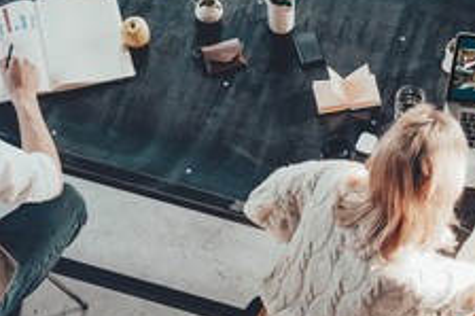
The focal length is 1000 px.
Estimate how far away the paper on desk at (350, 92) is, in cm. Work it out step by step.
Edge pixels: (312, 93), (377, 83)
Real size ≈ 16.7 cm
Apparent size = √((377 - 312)² + (93 - 83)²) = 66 px
Depth = focal length · real size / apparent size = 1000 · 16.7 / 66 = 253.0 cm
